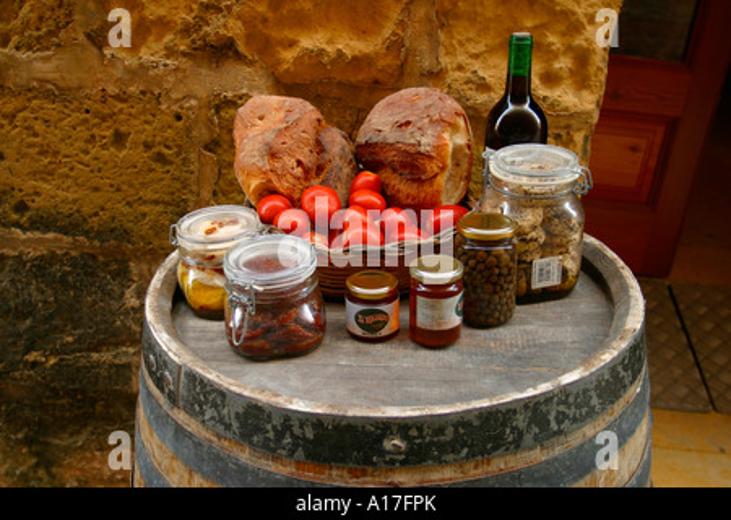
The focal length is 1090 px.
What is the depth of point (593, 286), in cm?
140.1
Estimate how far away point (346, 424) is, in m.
1.12
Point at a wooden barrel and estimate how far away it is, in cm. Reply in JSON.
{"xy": [406, 398], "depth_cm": 118.3}
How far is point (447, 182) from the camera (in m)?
1.45
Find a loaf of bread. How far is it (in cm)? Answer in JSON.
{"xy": [289, 150], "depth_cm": 143.8}
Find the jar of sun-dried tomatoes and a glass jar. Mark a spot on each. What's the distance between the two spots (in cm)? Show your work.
Jar of sun-dried tomatoes: at (273, 298), depth: about 123.7 cm
Glass jar: at (540, 215), depth: about 132.9 cm
Difference in the image plane: about 33.2 cm
Depth difference = 132.9 - 123.7 = 9.2 cm
Distance = sqrt(difference in the image plane^2 + depth difference^2) = sqrt(33.2^2 + 9.2^2) = 34.5 cm
